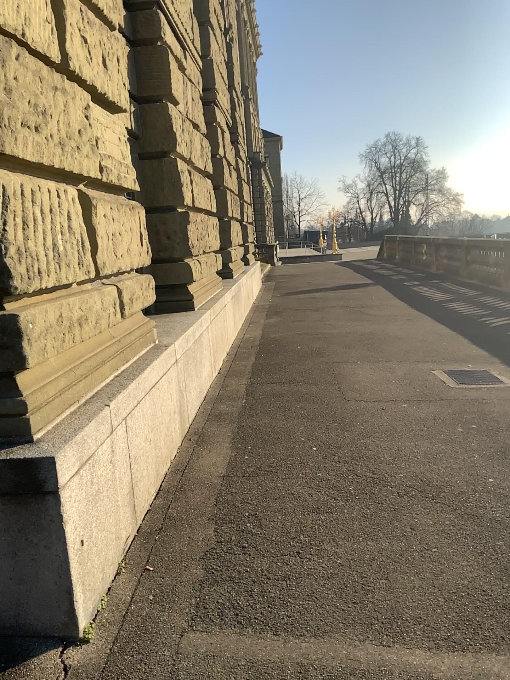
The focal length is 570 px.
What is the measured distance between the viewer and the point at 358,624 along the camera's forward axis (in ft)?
7.03

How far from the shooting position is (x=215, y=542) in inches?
108

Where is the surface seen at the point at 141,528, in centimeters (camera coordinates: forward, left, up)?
(292, 58, -101)

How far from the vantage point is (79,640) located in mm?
2078

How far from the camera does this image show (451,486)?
3.21 m

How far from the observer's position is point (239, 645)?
2.04 meters

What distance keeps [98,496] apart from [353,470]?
172cm

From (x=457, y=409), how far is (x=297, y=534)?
7.44 feet

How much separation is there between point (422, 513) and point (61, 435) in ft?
6.08

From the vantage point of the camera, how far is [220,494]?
3.26 metres

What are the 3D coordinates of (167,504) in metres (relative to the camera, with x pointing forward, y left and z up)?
(3.13, 0.48, -0.95)

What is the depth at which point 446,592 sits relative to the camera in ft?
7.56

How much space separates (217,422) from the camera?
4.53m

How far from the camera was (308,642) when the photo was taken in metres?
2.05

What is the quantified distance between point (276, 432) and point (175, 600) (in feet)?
6.52

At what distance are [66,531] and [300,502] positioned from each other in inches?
56.6

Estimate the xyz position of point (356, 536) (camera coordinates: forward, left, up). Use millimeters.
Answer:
(2736, -493, -986)
